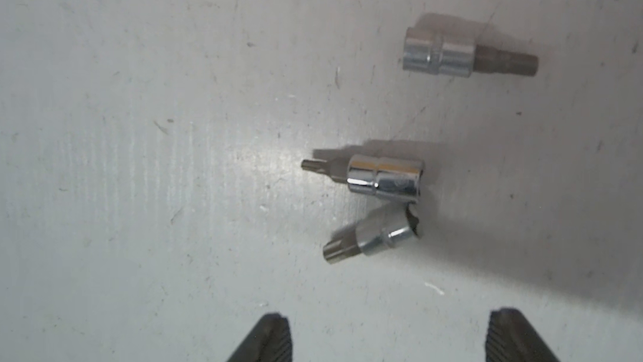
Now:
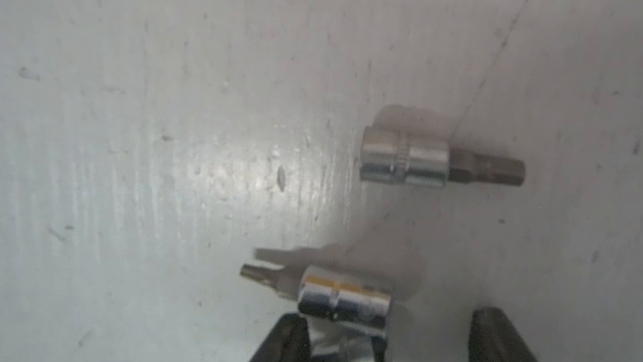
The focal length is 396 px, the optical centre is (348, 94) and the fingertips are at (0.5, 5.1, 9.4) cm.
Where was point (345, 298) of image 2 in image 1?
[384, 177]
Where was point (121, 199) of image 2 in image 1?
[212, 96]
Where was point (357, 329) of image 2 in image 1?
[394, 199]
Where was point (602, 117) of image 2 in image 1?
[606, 20]
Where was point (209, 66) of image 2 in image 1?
out of view
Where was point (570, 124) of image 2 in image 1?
[578, 25]
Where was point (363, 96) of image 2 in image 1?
[407, 5]
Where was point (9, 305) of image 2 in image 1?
[119, 186]
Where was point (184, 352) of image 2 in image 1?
[253, 230]
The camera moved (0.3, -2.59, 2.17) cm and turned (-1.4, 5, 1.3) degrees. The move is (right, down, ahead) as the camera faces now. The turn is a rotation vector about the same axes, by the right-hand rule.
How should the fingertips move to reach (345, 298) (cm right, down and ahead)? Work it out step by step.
Match in image 1: (384, 177)
Lens distortion: small
Corrected for the turn = (384, 177) rotated by (1.4, -5, -1.3) degrees = (351, 166)
Disparity in y = 166 - 298 = -132 px
Pixels from centre = 166 - 94 = 72 px
Depth = (focal length * move down - pixels from centre * move ahead) / disparity = (396 * (-2.59) - 72 * 2.17) / (-132) = (-1025.64 - 156.24) / (-132) = -1181.88 / (-132) = 9.0 cm
Right of the camera ≈ -0.1 cm
Down from the camera ≈ 4.3 cm
Offset = (right, down, depth) - fingertips = (-0.1, 4.3, 9.0) - (0.5, 5.1, 9.4) = (-0.6, -0.8, -0.4) cm
Would the fingertips close on that exact spot? yes
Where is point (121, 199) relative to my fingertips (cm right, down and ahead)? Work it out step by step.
Match in image 1: (212, 96)
Lens distortion: small
Corrected for the turn = (212, 96) rotated by (1.4, -5, -1.3) degrees = (172, 90)
Disparity in y = 90 - 199 = -109 px
Pixels from centre = 90 - 94 = -4 px
Depth = (focal length * move down - pixels from centre * move ahead) / disparity = (396 * (-2.59) - (-4) * 2.17) / (-109) = (-1025.64 - (-8.68)) / (-109) = -1016.96 / (-109) = 9.3 cm
Right of the camera ≈ -5.4 cm
Down from the camera ≈ 2.3 cm
Offset = (right, down, depth) - fingertips = (-5.4, 2.3, 9.3) - (0.5, 5.1, 9.4) = (-5.9, -2.8, -0.1) cm
Would the fingertips close on that exact spot? no
